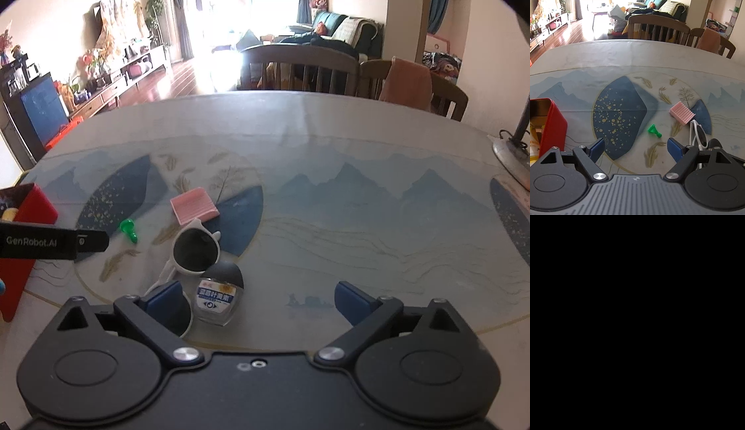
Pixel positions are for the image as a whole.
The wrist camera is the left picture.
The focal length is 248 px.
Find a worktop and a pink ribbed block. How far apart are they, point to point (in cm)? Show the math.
Worktop: pixel (331, 159), depth ≈ 30.3 cm
Pink ribbed block: pixel (194, 205), depth ≈ 25.1 cm
Offset in the image plane ≈ 17.4 cm
Depth offset = 30.3 - 25.1 = 5.2 cm
Straight-line distance = √(offset in the image plane² + depth offset²) = √(17.4² + 5.2²) = 18.2 cm
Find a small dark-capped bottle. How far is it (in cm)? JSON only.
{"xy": [219, 294], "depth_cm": 18.0}
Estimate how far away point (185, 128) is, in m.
0.38
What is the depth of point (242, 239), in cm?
23.1
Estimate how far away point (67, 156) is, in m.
0.38
